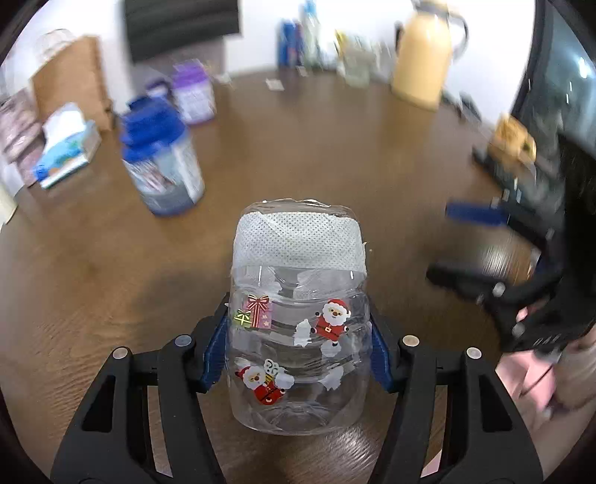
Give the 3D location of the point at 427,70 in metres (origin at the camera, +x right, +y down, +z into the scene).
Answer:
(0.300, -0.383, 0.359)

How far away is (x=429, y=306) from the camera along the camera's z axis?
5.98 inches

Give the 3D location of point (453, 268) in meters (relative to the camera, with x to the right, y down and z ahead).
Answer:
(0.092, 0.018, 0.110)

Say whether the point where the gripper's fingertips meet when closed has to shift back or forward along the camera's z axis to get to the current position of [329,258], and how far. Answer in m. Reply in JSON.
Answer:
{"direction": "back", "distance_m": 0.044}

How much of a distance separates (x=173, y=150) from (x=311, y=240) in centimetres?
13.4

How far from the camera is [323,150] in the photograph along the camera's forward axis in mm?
268

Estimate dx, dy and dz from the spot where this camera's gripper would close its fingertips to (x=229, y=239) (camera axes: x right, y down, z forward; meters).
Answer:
(-0.054, -0.033, 0.052)

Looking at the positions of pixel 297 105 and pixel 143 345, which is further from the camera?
pixel 297 105

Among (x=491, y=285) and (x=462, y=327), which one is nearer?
(x=491, y=285)

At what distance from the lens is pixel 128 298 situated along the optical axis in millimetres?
143

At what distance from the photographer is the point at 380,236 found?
191 millimetres

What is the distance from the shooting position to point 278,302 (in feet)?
0.26

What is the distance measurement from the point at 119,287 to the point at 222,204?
122 mm

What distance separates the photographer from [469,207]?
0.491 ft

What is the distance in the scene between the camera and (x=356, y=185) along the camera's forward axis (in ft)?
0.75

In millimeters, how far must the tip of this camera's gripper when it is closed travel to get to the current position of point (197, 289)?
76

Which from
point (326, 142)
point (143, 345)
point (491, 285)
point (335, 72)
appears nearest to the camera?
point (491, 285)

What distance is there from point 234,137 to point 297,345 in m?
0.28

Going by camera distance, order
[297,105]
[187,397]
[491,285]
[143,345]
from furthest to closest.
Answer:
[297,105]
[143,345]
[491,285]
[187,397]

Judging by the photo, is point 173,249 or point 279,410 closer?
point 279,410

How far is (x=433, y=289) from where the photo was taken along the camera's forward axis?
16.0cm

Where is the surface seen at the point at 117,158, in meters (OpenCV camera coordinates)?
(-0.283, -0.124, 0.264)

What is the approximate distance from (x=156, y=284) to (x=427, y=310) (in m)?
0.21

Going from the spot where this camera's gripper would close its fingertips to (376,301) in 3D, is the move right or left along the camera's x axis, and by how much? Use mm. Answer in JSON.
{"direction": "right", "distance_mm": 58}

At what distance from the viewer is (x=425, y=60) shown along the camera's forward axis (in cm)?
34.0

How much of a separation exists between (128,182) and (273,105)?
0.891 feet

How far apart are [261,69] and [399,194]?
61.9 cm
